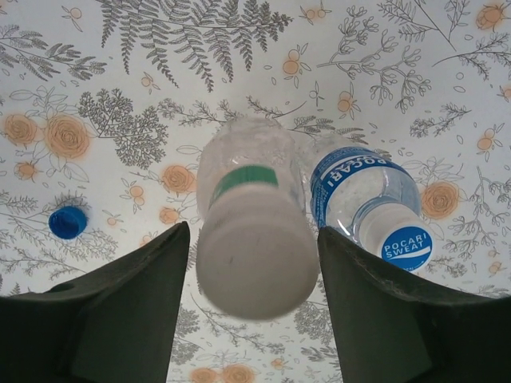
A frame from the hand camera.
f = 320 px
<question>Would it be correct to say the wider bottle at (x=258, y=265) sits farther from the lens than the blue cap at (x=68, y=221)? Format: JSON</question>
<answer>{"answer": "no"}</answer>
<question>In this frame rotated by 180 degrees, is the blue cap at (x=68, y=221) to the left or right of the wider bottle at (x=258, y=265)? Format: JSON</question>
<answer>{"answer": "right"}</answer>
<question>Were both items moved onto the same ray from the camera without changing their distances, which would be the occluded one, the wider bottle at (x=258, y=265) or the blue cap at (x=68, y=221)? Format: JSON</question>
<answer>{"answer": "the blue cap"}</answer>
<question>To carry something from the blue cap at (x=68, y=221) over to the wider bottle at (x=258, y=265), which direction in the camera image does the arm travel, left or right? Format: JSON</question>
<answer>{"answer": "right"}</answer>
